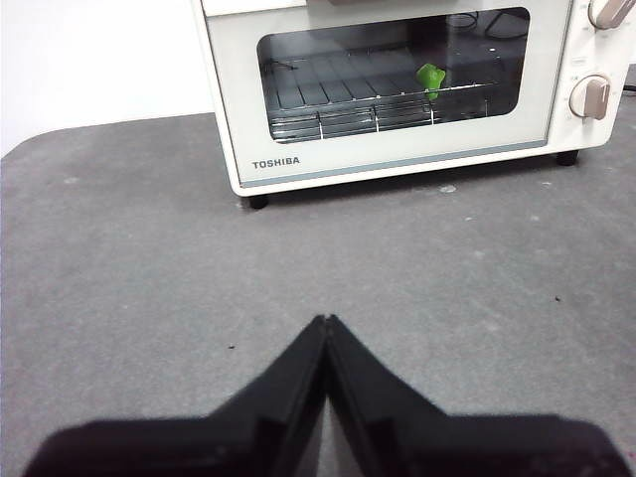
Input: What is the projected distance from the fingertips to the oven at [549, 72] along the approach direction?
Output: 312 mm
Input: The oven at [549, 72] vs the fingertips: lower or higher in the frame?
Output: Higher
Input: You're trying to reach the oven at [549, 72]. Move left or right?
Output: Right
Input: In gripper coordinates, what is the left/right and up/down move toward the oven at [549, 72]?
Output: 192 mm to the right, 69 mm up
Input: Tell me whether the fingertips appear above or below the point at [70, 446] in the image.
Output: Above
